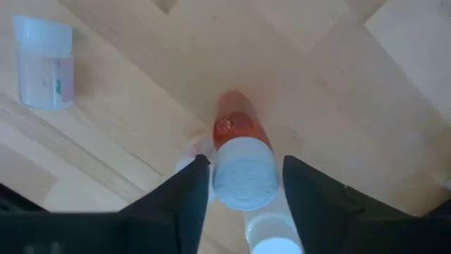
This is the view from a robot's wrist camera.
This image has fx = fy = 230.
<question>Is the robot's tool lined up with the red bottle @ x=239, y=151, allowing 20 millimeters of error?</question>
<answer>yes</answer>
